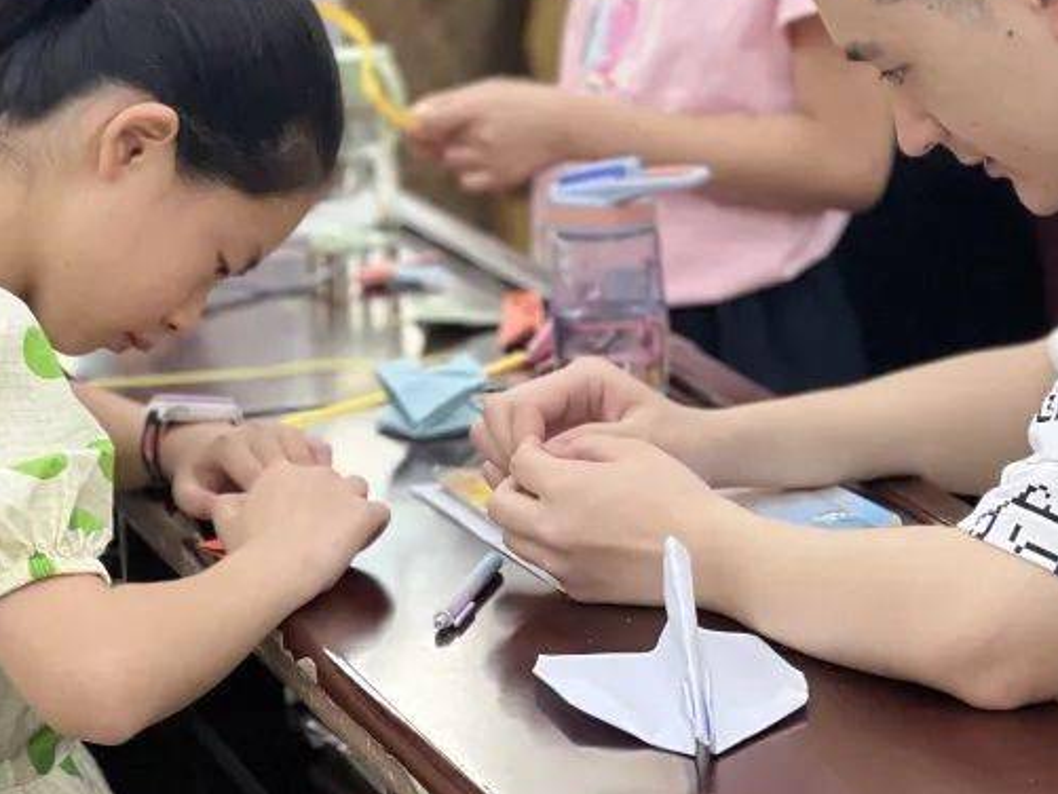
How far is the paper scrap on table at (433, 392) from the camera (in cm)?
207.4
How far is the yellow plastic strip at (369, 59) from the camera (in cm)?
271.3
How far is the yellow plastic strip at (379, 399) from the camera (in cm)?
217.2
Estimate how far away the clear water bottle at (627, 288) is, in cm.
218.8
